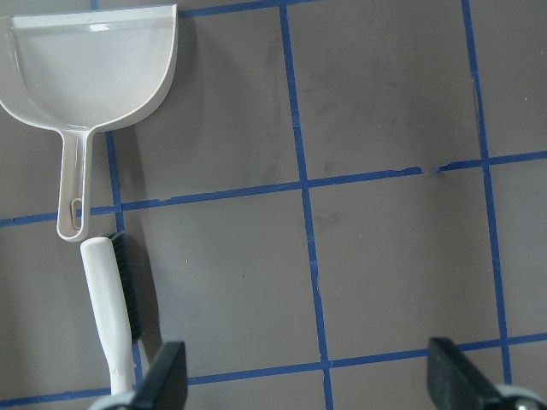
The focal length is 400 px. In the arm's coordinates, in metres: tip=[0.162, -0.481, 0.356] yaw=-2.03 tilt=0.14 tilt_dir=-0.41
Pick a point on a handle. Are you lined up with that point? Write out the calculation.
Handle: pixel (74, 188)
Going straight down, the gripper lands at: (288, 260)
Offset right in the image ≈ -0.250 m
Offset up in the image ≈ 0.095 m
Image right, in the arm's axes = (cos(yaw), sin(yaw)) = (cos(-2.03), sin(-2.03)) = (-0.443, -0.896)
Image up, in the arm's axes = (-sin(yaw), cos(yaw)) = (0.896, -0.443)
Move = offset right · image right + offset up · image up = -0.250 · (-0.443, -0.896) + 0.095 · (0.896, -0.443) = (0.196, 0.182) m
Target = tip + move = (0.162, -0.481) + (0.196, 0.182) = (0.358, -0.299) m
Length of the move = √(0.196² + 0.182²) = 0.267 m
Lined up (within 0.02 m)? 0.267 ≥ 0.02, so no
